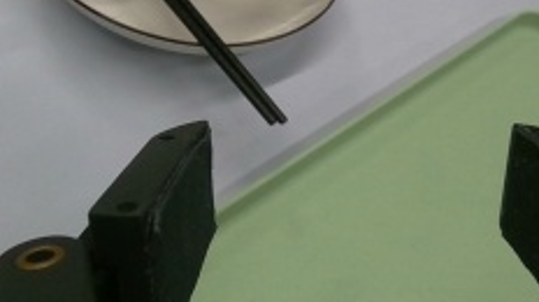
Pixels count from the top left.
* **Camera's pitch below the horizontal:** 57°
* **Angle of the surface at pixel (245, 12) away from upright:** 85°
